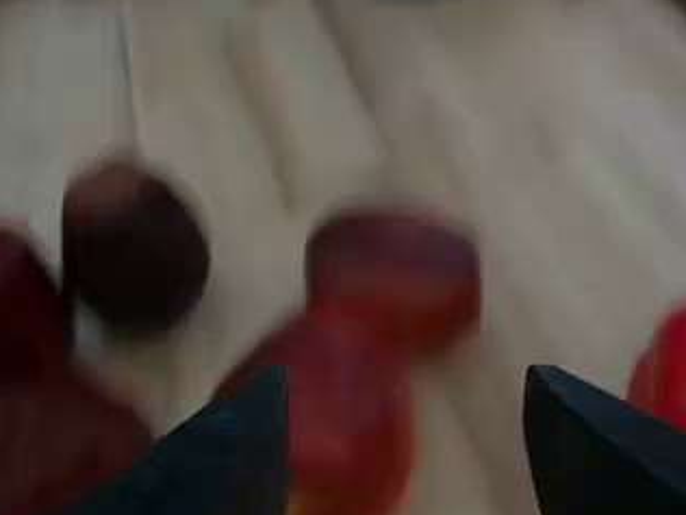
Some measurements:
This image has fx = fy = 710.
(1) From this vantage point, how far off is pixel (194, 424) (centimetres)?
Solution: Depth: 8.2 centimeters.
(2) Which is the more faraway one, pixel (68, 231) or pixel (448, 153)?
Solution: Pixel (448, 153) is deeper.
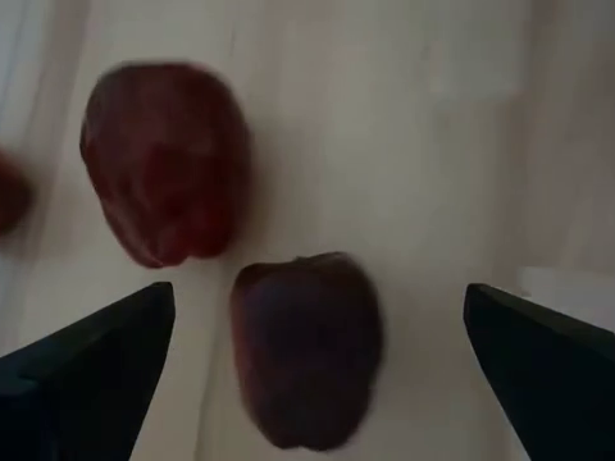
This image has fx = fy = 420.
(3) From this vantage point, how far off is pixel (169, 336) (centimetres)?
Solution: Depth: 10.3 centimeters.
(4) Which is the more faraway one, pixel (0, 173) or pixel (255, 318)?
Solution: Pixel (0, 173) is deeper.
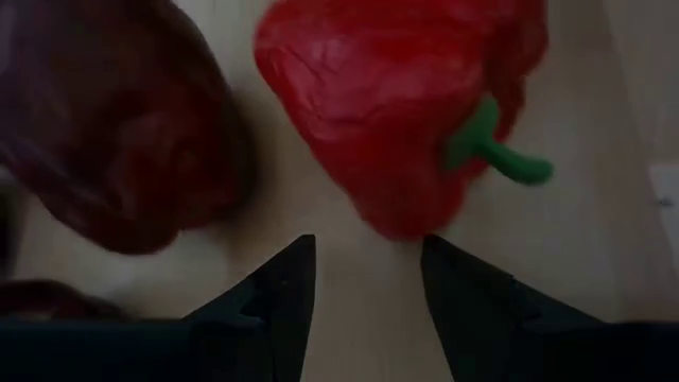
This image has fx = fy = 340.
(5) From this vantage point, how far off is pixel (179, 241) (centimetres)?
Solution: Depth: 14.4 centimeters.
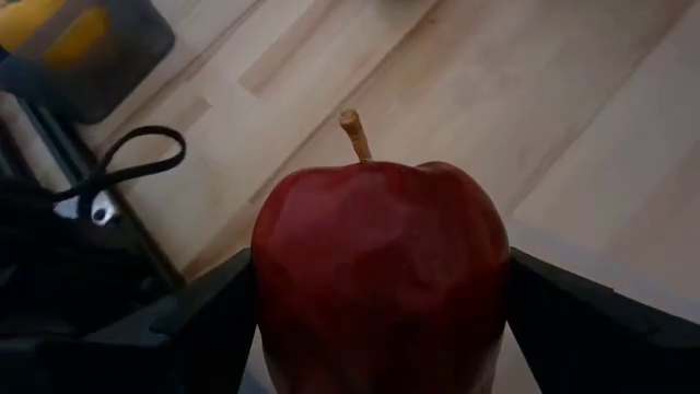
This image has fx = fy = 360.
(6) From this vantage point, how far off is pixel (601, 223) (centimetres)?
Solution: Depth: 19.9 centimeters.
